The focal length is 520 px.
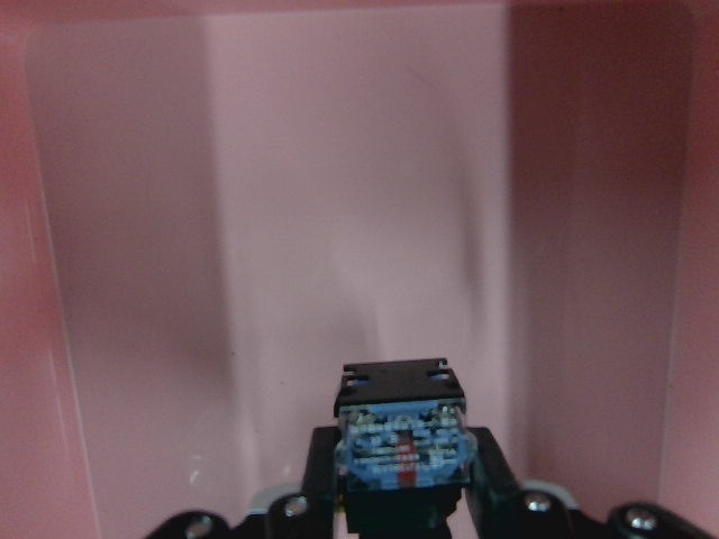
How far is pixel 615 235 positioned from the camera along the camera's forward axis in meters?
0.18

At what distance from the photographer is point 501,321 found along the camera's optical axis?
0.18 m

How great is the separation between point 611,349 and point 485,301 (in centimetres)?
5.0

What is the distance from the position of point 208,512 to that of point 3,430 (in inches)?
4.87

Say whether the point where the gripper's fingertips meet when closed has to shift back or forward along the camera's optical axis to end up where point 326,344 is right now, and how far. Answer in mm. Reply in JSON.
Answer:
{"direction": "forward", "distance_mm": 24}

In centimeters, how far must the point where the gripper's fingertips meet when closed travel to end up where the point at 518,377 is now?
5.6

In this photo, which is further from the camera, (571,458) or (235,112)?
(571,458)

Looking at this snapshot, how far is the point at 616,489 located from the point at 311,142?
0.17m

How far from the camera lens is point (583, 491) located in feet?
0.65

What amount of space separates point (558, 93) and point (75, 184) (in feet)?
0.53

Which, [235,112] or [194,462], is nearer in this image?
[235,112]

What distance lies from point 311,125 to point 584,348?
0.12 m

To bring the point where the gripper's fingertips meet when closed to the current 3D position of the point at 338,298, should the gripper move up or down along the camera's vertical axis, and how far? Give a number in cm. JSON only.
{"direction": "up", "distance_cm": 4.8}

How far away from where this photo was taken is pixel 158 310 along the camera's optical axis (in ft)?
0.59

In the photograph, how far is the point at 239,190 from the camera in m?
0.17

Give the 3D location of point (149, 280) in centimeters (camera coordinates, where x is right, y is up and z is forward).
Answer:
(-7.2, -0.3, 17.8)

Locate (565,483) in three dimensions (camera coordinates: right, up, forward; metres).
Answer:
(0.077, -0.080, 0.196)

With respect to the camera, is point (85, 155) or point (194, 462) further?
point (194, 462)

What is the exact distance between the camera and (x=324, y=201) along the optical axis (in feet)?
0.57

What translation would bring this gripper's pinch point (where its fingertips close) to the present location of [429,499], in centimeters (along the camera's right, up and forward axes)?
(0.6, -0.2, -2.3)

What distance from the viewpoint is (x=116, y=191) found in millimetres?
173

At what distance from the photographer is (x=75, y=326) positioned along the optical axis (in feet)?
0.59

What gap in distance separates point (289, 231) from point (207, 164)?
35 mm

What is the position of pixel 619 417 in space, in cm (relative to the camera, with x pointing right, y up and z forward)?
(9.5, -5.4, 19.2)

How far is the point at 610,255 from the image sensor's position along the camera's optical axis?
18.1 cm
